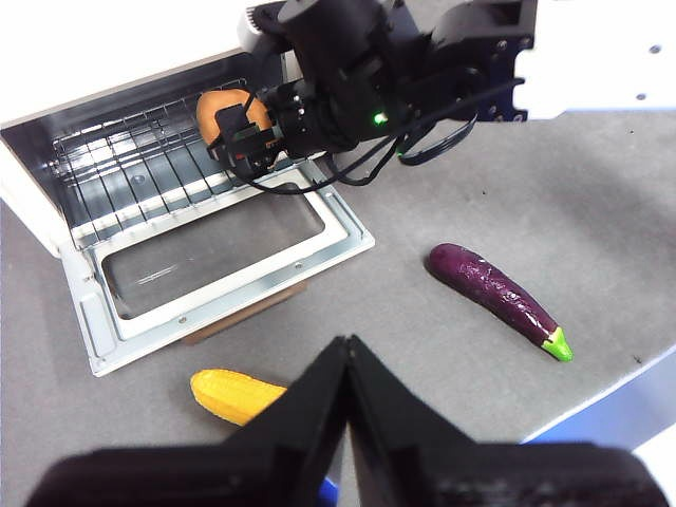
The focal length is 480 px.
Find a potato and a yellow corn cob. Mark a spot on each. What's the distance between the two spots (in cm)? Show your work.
Potato: at (207, 106), depth ≈ 46.7 cm
Yellow corn cob: at (235, 396), depth ≈ 41.9 cm
Difference across the image ≈ 27.1 cm
Depth difference = 46.7 - 41.9 = 4.8 cm
Straight-line distance = sqrt(difference across the image^2 + depth difference^2) = sqrt(27.1^2 + 4.8^2) = 27.5 cm
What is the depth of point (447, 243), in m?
0.534
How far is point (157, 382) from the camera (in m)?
0.471
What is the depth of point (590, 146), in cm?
64.0
